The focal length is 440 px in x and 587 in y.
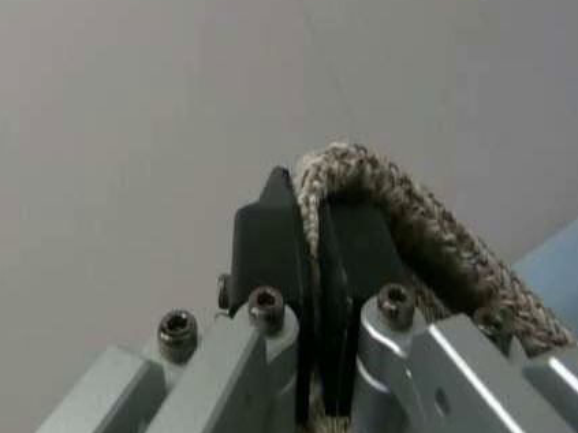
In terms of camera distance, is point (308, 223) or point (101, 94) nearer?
point (308, 223)

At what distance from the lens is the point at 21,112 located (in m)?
0.60

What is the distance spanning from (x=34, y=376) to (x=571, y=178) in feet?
2.59

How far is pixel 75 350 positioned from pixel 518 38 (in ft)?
2.32

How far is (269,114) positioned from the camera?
0.62 m

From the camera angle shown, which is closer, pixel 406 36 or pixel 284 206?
pixel 284 206

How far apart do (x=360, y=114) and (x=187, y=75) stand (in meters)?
0.25

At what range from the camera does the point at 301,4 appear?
61.5cm

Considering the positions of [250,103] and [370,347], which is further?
[250,103]

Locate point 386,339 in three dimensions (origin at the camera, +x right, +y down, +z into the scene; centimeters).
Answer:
(1.9, 1.8, 9.1)

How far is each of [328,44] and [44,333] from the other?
1.664 ft

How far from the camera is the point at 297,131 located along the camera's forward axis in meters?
0.62

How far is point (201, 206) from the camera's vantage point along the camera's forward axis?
2.024 feet

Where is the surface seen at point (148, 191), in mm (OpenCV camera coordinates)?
(-199, -26, 612)

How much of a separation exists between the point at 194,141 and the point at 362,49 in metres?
0.26

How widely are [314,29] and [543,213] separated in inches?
14.80

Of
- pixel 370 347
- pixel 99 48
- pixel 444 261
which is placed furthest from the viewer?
pixel 99 48

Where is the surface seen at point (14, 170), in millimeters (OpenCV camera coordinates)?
(-391, -50, 599)

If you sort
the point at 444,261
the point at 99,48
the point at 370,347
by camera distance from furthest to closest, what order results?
the point at 99,48
the point at 444,261
the point at 370,347

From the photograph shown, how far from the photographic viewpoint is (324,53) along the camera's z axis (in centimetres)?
62.2

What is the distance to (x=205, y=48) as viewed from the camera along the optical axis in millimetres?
611

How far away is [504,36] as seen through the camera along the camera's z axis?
0.64 m

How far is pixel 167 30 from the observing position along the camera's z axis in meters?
0.61
